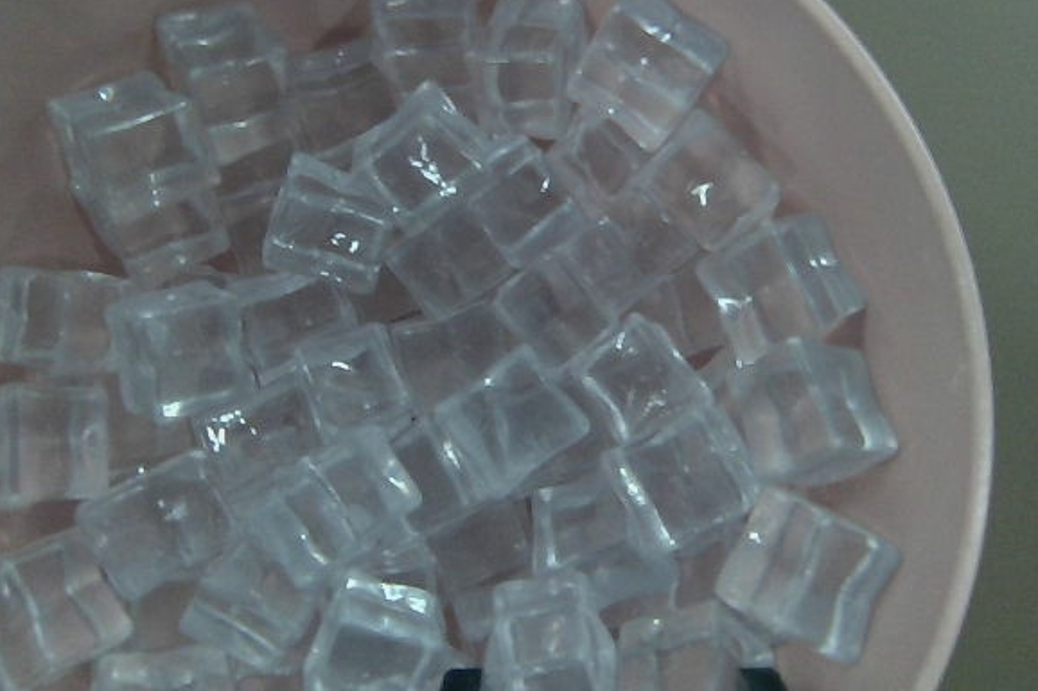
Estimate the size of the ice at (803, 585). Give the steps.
Physical size ~ 2.5 cm
Opposite edges: (777, 638), (838, 516)
Size in pixels = sqrt((838 - 777)**2 + (638 - 516)**2) = 136 px
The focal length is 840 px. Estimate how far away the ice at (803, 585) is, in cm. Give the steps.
Distance = focal length * physical size / size in pixels = 840 * 2.5 / 136 = 15.4 cm
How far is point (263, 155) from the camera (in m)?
0.18
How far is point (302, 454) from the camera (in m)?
0.17
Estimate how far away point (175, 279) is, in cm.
18.2
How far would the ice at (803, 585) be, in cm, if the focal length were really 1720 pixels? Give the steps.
Distance = focal length * physical size / size in pixels = 1720 * 2.5 / 136 = 31.6 cm
